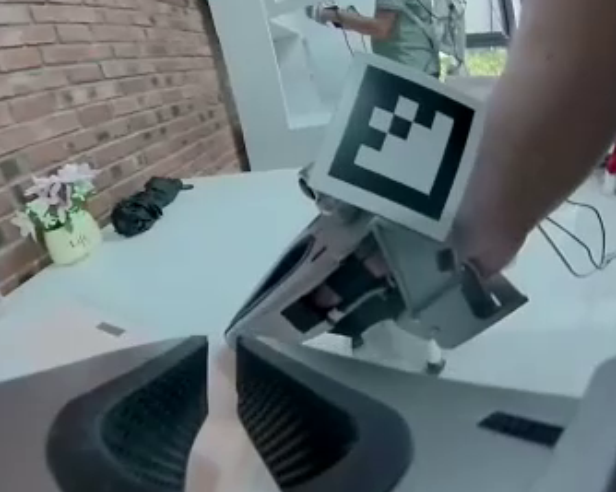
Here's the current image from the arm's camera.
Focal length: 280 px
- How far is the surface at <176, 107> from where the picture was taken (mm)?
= 863
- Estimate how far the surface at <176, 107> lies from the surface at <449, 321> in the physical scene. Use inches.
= 41.3
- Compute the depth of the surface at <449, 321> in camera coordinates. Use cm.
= 16.3
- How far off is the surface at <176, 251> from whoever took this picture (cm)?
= 45.5
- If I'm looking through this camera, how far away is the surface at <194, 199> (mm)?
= 659
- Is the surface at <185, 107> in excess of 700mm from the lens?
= yes
